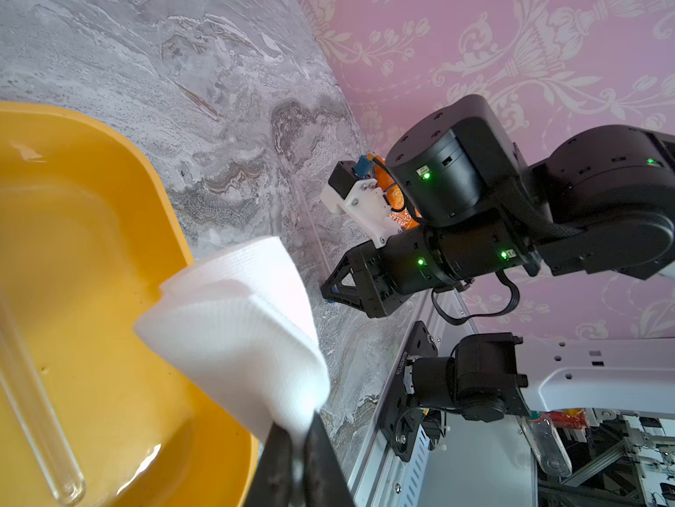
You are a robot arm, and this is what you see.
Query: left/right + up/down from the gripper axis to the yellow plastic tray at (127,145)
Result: Left 105 mm; up 64 mm.
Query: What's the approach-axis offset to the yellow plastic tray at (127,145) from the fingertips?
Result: 129 mm.
